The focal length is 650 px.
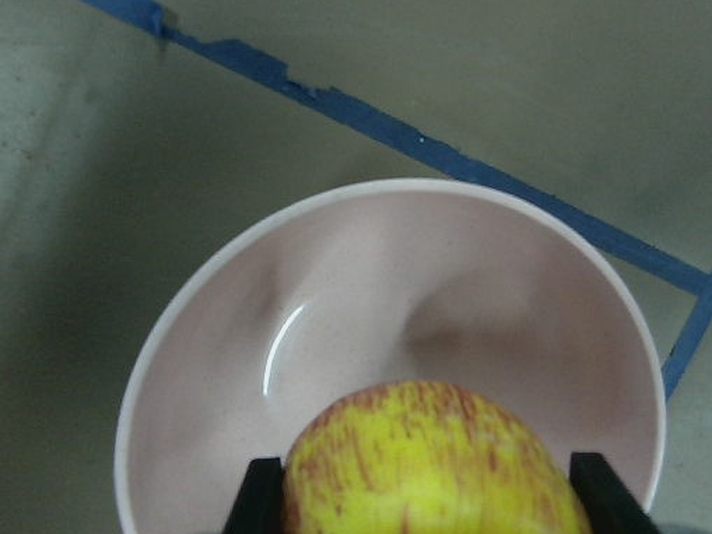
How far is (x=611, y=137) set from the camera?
238mm

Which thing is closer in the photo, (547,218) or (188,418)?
(547,218)

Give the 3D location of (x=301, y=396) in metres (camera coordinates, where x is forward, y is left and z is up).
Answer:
(0.234, 0.019, -0.046)

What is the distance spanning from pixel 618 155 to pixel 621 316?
0.084m

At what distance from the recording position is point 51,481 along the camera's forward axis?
0.234 metres

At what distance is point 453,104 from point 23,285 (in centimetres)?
16.0

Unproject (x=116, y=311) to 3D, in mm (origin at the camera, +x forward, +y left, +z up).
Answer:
(226, 82, -15)

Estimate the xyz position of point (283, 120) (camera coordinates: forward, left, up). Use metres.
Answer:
(0.222, 0.025, 0.050)

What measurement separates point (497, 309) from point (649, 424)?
6.5cm

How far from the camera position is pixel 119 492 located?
0.542 feet

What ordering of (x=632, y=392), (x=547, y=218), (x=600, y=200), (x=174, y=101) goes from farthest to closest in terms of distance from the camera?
(x=600, y=200) → (x=174, y=101) → (x=632, y=392) → (x=547, y=218)

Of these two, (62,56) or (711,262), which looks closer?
(62,56)

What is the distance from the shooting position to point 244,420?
0.742 ft

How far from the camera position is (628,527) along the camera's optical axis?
118 mm

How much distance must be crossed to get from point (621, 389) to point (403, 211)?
3.47 inches

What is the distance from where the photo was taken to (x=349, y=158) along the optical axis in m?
0.227

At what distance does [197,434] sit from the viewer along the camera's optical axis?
0.674 feet

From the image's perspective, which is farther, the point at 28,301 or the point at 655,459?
the point at 28,301

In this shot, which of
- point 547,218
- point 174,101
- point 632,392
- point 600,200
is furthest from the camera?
point 600,200

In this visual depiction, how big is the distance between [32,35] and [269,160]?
0.273 feet

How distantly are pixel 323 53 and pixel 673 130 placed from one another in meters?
0.135

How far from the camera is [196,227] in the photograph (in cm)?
22.4

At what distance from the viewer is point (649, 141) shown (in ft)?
0.789
